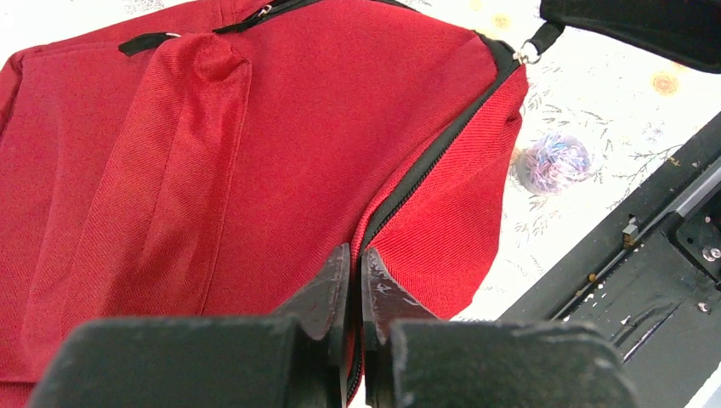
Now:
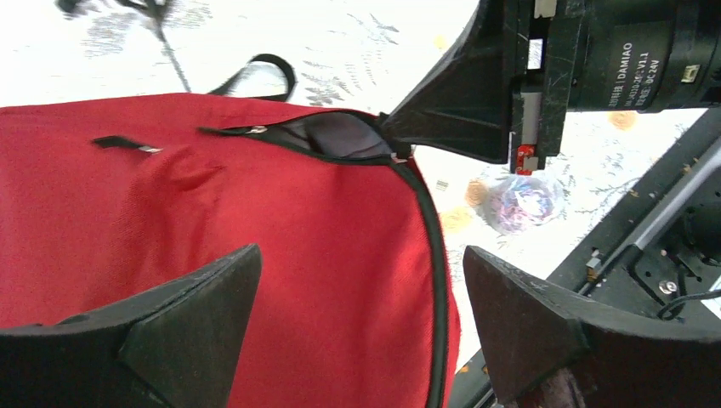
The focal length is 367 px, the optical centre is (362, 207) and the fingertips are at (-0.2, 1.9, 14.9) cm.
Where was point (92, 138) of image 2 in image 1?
[120, 45]
